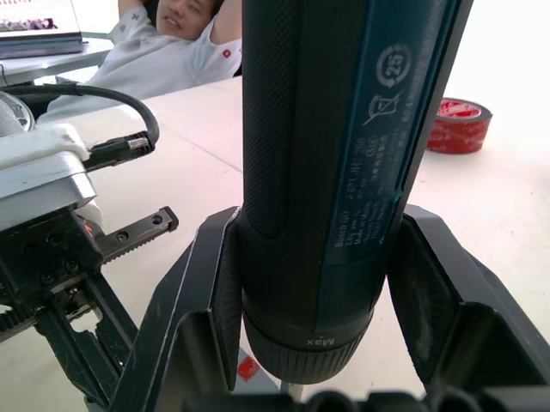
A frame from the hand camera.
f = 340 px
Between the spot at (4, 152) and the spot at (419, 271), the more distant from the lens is the spot at (4, 152).
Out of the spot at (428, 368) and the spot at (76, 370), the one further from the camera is the spot at (76, 370).
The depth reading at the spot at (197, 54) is 87.9 cm.
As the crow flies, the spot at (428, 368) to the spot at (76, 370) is 12.3 cm.
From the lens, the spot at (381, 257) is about 7.2 cm away.
